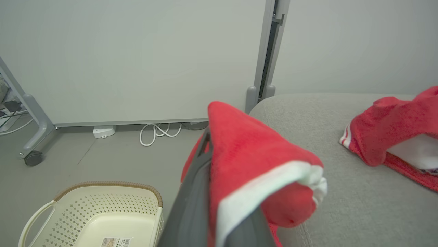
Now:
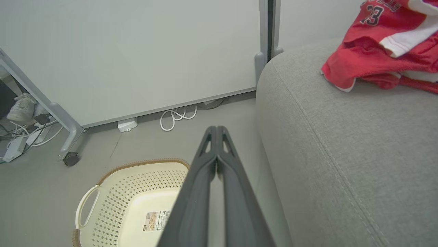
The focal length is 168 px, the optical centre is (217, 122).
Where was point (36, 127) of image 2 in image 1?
[3, 114]
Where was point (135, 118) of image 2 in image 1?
[114, 126]
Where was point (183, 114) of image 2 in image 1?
[166, 130]
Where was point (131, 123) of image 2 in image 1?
[108, 130]
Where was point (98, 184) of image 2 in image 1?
[55, 199]
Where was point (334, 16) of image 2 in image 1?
[326, 67]
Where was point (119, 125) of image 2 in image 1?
[95, 130]
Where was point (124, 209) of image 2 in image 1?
[80, 229]
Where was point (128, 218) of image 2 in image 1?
[82, 240]
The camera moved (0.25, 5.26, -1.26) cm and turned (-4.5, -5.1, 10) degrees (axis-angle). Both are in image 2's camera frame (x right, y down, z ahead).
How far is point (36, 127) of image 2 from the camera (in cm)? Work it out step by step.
Same point in image 1: (3, 114)
Lens distortion: too large to triangulate
Estimated depth ≈ 101.1 cm
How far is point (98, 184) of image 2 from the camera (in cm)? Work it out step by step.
Same point in image 1: (55, 199)
Lens distortion: too large to triangulate
Estimated depth ≈ 46.8 cm
